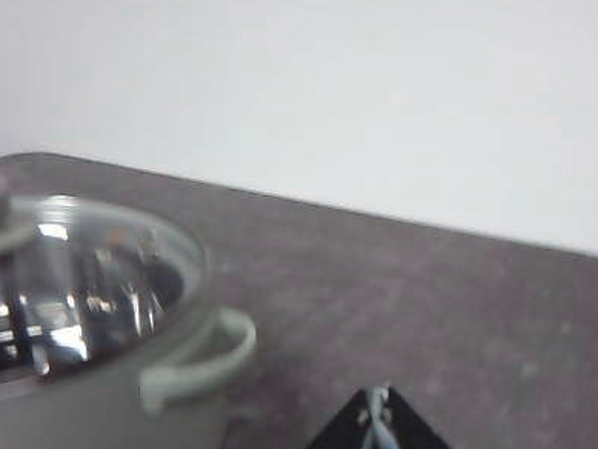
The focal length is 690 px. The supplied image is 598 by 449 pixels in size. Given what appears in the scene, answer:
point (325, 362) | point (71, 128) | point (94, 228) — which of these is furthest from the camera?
point (71, 128)

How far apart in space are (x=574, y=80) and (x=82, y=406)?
607 mm

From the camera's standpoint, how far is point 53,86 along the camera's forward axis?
1.073 metres

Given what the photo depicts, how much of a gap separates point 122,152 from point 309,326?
55.0cm

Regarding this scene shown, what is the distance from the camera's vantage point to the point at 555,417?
0.491 m

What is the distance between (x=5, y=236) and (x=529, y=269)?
0.532m

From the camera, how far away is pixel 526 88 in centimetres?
75.0

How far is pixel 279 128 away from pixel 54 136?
387 mm

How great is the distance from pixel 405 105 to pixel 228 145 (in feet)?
0.870

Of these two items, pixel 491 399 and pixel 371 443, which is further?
pixel 491 399

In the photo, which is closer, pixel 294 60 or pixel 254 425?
pixel 254 425

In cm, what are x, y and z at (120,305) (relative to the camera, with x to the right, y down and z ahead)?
(-11.9, 5.5, 48.0)

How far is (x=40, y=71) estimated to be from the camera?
107.3 cm

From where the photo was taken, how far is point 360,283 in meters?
0.705

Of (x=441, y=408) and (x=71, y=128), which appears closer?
(x=441, y=408)

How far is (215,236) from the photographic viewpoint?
0.820 meters

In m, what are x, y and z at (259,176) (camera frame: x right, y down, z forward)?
(-0.054, -0.066, 0.963)

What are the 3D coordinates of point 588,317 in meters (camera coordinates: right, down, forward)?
(0.274, 0.088, 0.630)

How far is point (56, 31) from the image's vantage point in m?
1.030

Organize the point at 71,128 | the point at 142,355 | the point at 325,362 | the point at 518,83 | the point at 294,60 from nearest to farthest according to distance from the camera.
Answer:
1. the point at 142,355
2. the point at 325,362
3. the point at 518,83
4. the point at 294,60
5. the point at 71,128

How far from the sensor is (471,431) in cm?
47.8

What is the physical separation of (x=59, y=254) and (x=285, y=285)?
264mm

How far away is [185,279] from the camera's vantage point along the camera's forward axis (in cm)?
42.2
